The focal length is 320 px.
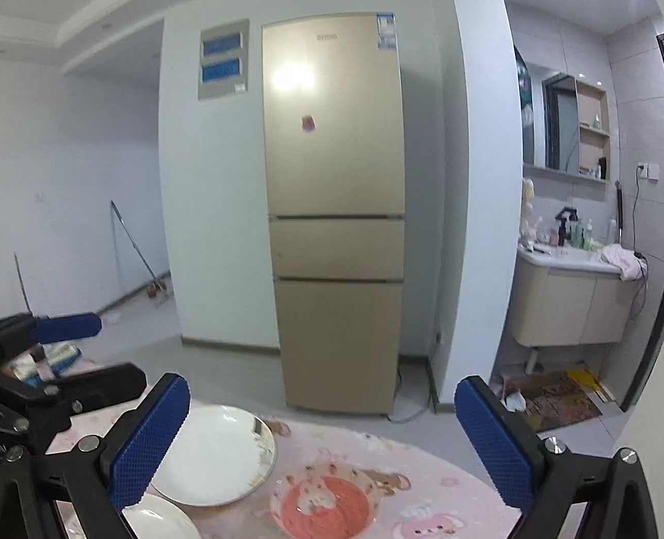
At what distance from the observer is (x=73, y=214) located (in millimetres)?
2104

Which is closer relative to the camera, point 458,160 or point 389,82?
point 389,82

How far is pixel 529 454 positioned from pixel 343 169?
1128mm

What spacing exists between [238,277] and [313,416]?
3.137 ft

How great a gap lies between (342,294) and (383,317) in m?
0.188

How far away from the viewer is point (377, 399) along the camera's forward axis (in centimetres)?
137.6

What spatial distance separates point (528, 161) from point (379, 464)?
1.626m

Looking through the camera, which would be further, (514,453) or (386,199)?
(386,199)

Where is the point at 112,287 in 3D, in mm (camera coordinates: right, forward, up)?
(-2263, 2673, -159)

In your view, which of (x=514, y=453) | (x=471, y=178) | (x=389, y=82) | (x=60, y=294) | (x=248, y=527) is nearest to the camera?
(x=514, y=453)

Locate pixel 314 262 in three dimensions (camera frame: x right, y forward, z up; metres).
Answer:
(-0.068, 1.228, 0.028)

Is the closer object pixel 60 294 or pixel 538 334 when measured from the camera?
pixel 538 334

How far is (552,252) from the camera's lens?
50.11 inches

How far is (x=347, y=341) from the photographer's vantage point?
1300 millimetres

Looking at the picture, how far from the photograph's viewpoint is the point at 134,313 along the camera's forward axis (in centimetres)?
260.5

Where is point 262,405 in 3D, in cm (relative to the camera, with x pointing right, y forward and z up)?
(-36.1, 150.4, -70.9)

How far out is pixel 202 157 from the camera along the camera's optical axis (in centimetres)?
169.5

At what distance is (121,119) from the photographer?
248.8 centimetres

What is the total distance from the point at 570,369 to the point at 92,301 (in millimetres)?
4048

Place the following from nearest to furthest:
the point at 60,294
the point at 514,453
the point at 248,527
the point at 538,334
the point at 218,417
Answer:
the point at 514,453
the point at 248,527
the point at 218,417
the point at 538,334
the point at 60,294

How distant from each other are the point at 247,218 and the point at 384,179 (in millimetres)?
956

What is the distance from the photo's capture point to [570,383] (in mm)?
1483

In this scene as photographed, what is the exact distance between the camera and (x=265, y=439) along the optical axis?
0.411 meters
